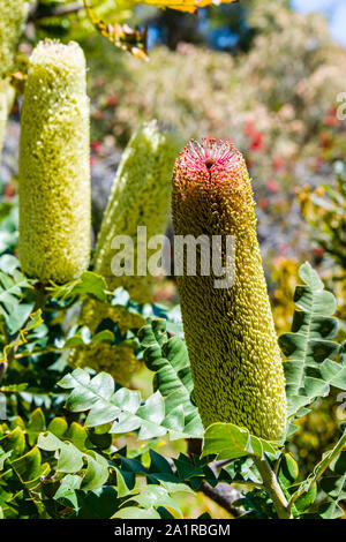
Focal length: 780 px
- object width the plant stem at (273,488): 1.1 centimeters
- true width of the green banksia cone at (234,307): 6.6 centimeters
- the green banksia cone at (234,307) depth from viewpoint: 61.5 centimeters
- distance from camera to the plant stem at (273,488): 65.9 centimeters
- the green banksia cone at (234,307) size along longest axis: 23.5 centimeters
